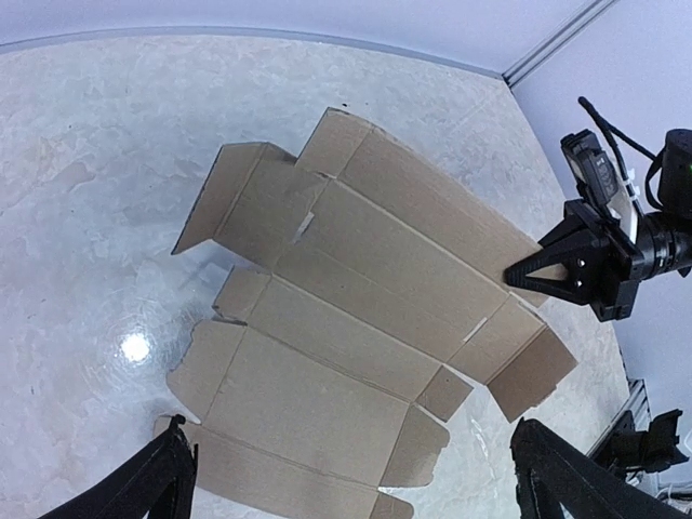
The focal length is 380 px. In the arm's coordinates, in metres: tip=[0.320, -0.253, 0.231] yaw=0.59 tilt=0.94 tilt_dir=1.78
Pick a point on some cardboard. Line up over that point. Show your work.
Cardboard: pixel (322, 384)
Where the gripper would land: (223, 420)
Gap right in the image ≈ 0.086 m
Gap up in the image ≈ 0.035 m
Image right, in the arm's axes = (cos(yaw), sin(yaw)) = (cos(0.59), sin(0.59)) = (0.831, 0.556)
Image up, in the arm's axes = (-sin(yaw), cos(yaw)) = (-0.556, 0.831)
Move = gap right × image right + gap up × image up = 0.086 × (0.831, 0.556) + 0.035 × (-0.556, 0.831) = (0.052, 0.077) m
Target = tip + move = (0.320, -0.253) + (0.052, 0.077) = (0.372, -0.176) m
Distance to move = √(0.052² + 0.077²) = 0.093 m
Lined up before the move (within 0.02 m)? 0.093 ≥ 0.02, so no
